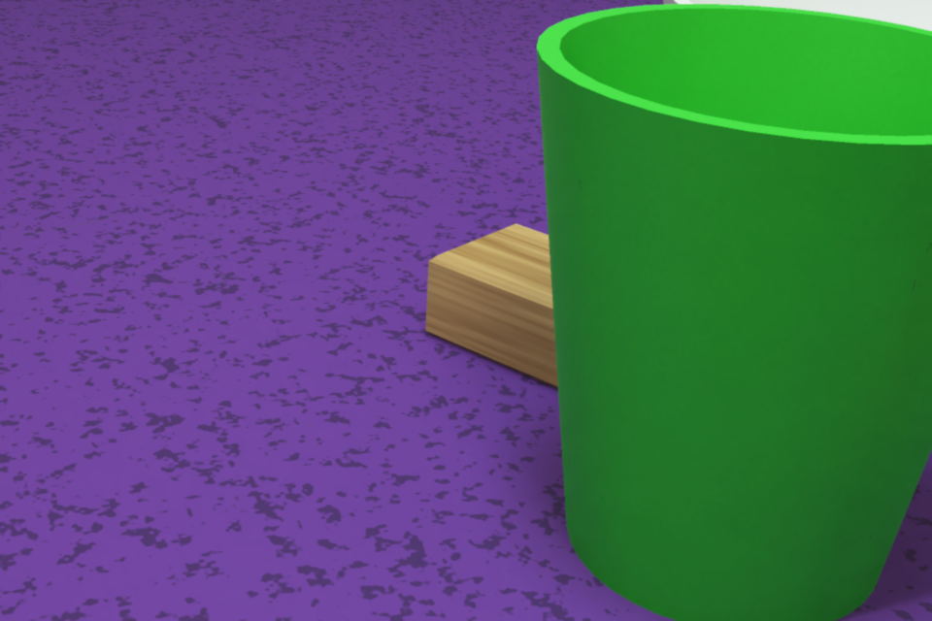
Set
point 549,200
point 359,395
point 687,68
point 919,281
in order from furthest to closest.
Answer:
point 359,395 → point 687,68 → point 549,200 → point 919,281

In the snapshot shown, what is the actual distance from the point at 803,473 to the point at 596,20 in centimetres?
7.1

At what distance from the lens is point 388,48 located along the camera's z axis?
1.564 feet

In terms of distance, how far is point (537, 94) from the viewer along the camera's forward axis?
43.3cm

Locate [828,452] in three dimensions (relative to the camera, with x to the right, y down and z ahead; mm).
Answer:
(46, 18, 173)

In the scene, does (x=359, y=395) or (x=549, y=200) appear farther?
(x=359, y=395)

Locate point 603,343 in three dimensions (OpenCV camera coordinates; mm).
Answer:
(18, 4, 179)

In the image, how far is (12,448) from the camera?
0.224 meters

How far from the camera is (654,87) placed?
20.9 centimetres

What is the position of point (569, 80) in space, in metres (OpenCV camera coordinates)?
(0.013, -0.028, 0.167)

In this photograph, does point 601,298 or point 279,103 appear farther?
point 279,103

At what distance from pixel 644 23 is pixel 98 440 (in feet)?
0.370

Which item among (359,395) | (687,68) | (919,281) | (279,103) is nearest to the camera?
(919,281)

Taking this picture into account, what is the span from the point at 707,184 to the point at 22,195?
0.220m

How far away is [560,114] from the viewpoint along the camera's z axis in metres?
0.171

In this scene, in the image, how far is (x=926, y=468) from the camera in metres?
0.235

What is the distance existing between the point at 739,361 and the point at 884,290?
19 mm

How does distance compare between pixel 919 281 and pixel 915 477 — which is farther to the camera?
pixel 915 477

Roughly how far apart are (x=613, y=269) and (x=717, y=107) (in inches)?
2.12

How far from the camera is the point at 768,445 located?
0.173 meters

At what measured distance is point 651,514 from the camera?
18.5cm

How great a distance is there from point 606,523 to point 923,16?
0.227 m

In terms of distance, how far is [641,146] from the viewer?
0.160 meters
